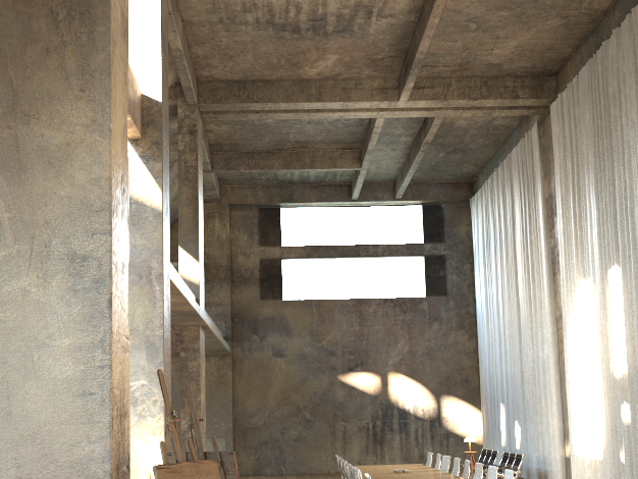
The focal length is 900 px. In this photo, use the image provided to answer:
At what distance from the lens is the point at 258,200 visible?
96.3 feet

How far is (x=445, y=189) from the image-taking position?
29681 millimetres

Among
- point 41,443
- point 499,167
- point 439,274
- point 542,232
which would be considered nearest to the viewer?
point 41,443

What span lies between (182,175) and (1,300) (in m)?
14.9

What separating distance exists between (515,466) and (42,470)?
55.9 ft

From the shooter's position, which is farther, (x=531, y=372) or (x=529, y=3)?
(x=531, y=372)

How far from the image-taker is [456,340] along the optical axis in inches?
1143

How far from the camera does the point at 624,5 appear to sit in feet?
55.2

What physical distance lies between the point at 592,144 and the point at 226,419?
1508cm

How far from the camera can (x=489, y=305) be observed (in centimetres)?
2661

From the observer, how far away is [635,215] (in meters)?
15.8

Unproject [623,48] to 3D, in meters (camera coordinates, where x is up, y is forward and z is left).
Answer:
(3.39, 16.42, -5.44)

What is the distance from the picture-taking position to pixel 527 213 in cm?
2249

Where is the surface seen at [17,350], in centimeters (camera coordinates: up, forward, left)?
(-65, 518, 176)

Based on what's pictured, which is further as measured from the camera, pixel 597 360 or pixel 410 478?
pixel 597 360

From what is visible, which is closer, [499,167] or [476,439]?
[499,167]

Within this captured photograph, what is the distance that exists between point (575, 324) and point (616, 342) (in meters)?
2.23

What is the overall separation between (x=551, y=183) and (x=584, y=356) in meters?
4.72

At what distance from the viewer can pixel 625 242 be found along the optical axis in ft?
53.3

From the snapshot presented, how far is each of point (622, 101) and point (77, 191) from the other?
517 inches

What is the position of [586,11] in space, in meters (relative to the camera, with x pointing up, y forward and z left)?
(4.32, 17.60, -5.11)

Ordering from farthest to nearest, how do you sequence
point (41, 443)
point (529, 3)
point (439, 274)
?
point (439, 274) > point (529, 3) > point (41, 443)

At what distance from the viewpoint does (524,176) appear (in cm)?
2275
